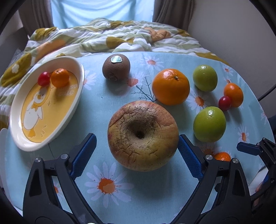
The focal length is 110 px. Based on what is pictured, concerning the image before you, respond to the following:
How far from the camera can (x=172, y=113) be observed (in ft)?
0.535

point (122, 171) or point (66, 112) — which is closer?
point (122, 171)

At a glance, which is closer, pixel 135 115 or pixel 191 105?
pixel 135 115

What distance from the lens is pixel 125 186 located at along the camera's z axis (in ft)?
0.344

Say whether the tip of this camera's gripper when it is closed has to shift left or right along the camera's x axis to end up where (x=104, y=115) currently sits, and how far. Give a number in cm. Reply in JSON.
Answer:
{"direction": "left", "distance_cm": 4.9}

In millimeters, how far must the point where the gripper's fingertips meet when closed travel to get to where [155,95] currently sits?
61

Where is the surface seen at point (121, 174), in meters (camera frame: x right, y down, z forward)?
(-0.020, 0.088, 0.113)

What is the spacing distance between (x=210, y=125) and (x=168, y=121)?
68 millimetres

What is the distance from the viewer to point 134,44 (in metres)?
0.468

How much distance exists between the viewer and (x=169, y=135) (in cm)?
8.4

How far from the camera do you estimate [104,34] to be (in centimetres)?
70.9

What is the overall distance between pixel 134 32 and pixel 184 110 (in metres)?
0.777

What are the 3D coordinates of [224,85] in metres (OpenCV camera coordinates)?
(0.244, -0.055, 0.217)

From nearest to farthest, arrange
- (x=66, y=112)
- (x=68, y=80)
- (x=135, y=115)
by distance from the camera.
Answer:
(x=135, y=115) < (x=66, y=112) < (x=68, y=80)

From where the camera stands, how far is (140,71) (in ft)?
0.676

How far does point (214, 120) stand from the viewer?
10.7 centimetres

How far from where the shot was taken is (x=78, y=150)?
0.074m

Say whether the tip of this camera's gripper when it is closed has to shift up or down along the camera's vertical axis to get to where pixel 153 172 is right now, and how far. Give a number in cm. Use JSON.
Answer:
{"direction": "down", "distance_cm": 5.3}

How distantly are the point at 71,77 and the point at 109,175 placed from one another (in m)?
0.185

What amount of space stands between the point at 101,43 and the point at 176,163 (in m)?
0.659

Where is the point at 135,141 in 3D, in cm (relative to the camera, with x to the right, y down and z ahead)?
(-0.1, 3.0, 8.5)

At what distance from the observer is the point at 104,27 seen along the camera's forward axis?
732 mm

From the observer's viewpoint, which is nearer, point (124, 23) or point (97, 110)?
point (97, 110)

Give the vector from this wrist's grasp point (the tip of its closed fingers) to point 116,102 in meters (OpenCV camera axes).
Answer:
(-0.033, -0.040, 0.036)

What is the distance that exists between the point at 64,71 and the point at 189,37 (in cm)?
101.0

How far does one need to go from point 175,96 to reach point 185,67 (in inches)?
5.39

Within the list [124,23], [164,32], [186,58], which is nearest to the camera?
[186,58]
